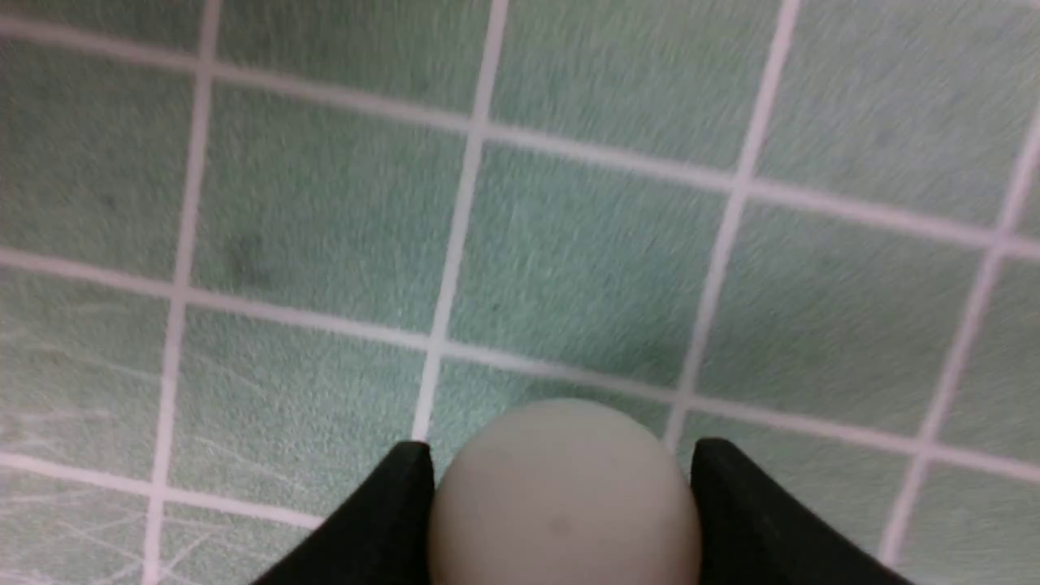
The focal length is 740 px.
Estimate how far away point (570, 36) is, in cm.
12.7
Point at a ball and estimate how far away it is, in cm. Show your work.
Position in the image: (565, 510)
Endpoints: (435, 492), (691, 492)
Apparent size = 691 - 435 = 256 px
Actual size ≈ 3.8 cm
Depth = focal length · actual size / apparent size = 740 · 3.8 / 256 = 11.0 cm
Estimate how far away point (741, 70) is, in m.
0.128
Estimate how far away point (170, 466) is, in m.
0.144
